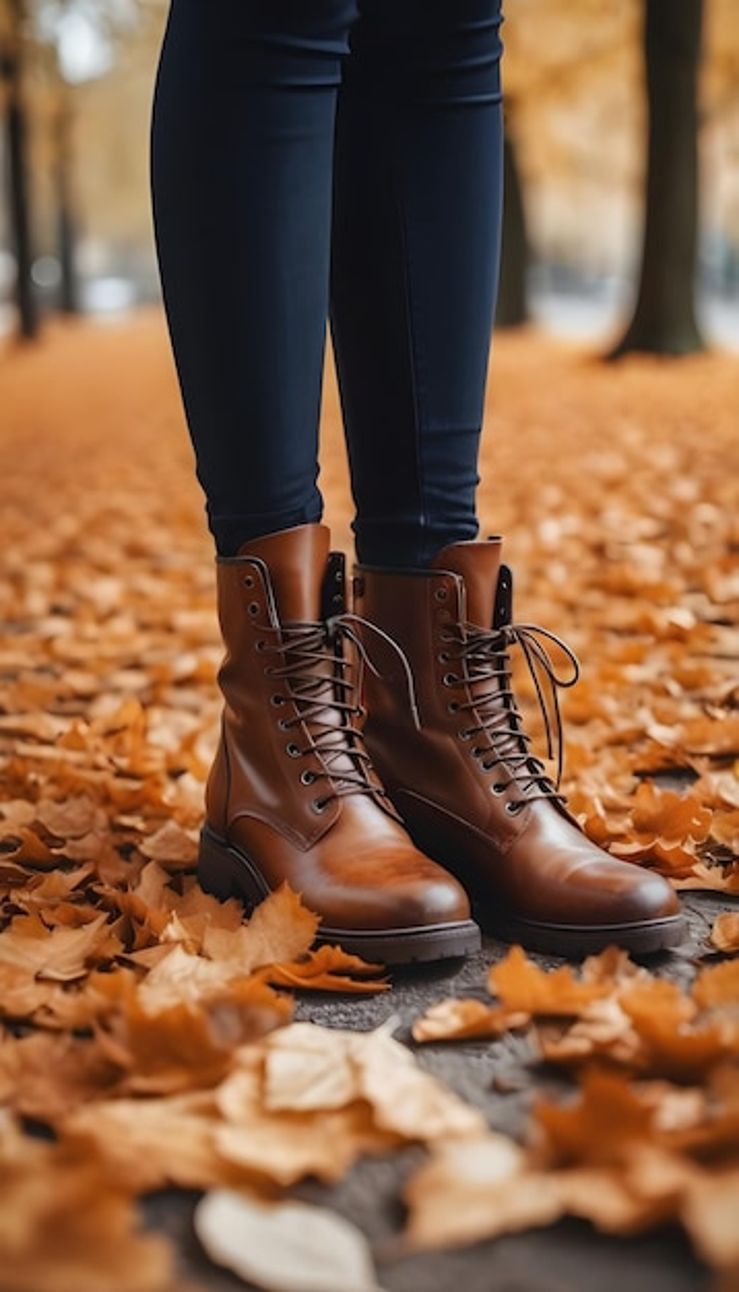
[INFO] the dry maple leaf at (477, 1193) depth value: 107 centimeters.
[INFO] the boot sole at (356, 942) depth value: 132 centimeters.
[INFO] the brown leather boot at (310, 768) depth value: 138 centimeters.
[INFO] the boot lace at (325, 702) depth value: 139 centimeters.
[INFO] point (310, 640) depth value: 139 centimeters.
[INFO] point (380, 384) depth value: 145 centimeters.
[INFO] straight-line distance the dry maple leaf at (477, 1193) to the boot sole at (356, 942): 27 centimeters.
